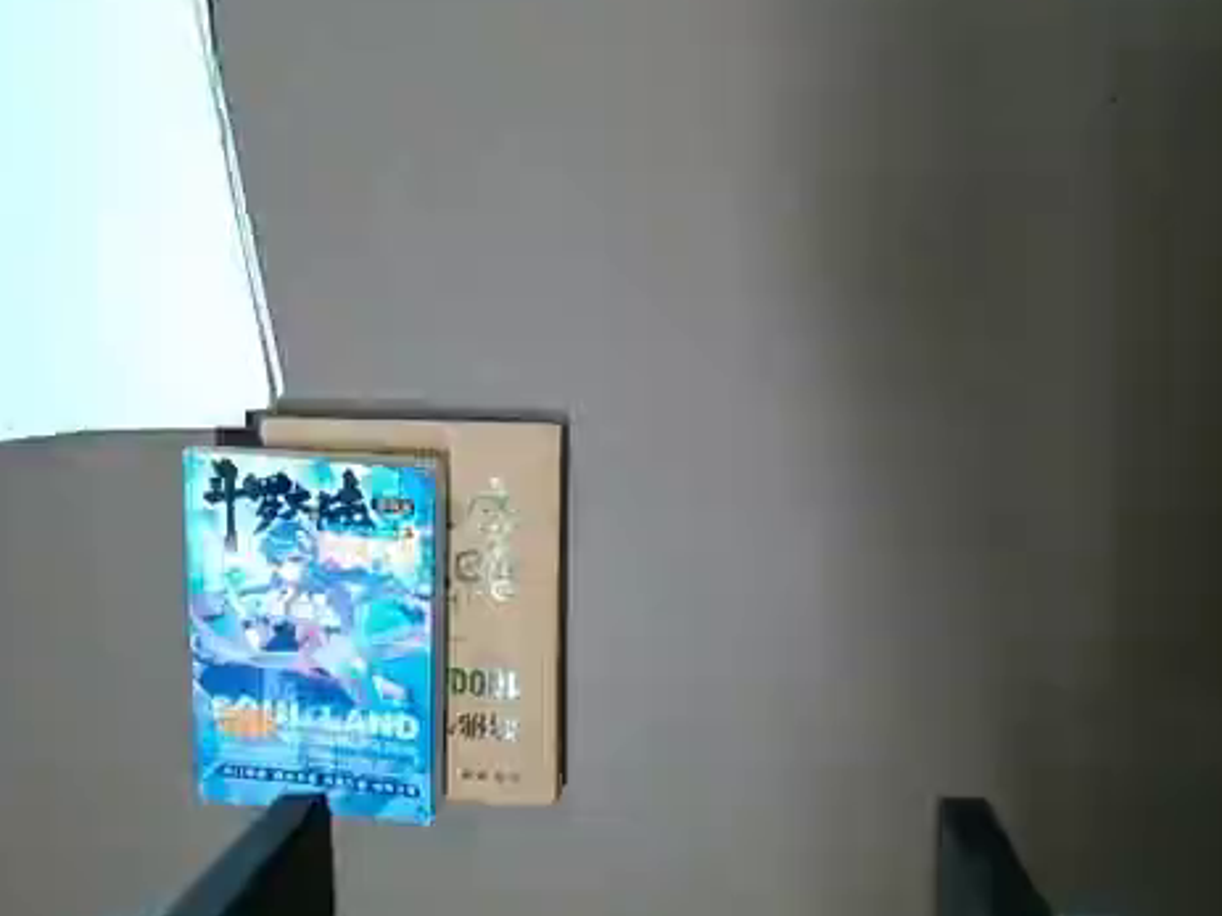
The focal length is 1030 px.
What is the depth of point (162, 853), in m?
0.643
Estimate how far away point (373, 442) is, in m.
0.576
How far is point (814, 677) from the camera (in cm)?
61.7
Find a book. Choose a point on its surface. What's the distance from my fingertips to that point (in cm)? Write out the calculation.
Where the fingertips would meet: at (639, 814), depth ≈ 15.6 cm
Book: at (315, 574), depth ≈ 57.0 cm
Forward = object depth - fingertip depth = 57.0 - 15.6 = 41.4 cm
Right of the fingertips ≈ -20.2 cm
Down from the fingertips ≈ 0.1 cm
Straight-line distance = sqrt(forward^2 + right^2 + down^2) = sqrt(41.4^2 + (-20.2)^2 + 0.1^2) = 46.1 cm
